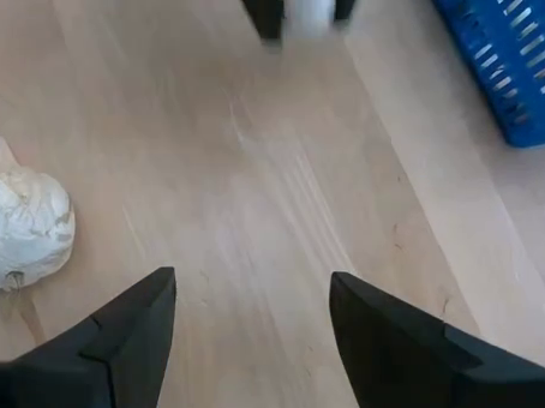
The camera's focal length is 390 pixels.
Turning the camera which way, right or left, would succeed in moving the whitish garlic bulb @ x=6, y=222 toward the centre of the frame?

left

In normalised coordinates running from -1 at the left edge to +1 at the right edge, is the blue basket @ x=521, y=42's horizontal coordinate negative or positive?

positive

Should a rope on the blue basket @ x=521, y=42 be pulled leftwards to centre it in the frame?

yes

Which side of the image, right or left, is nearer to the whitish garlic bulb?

left

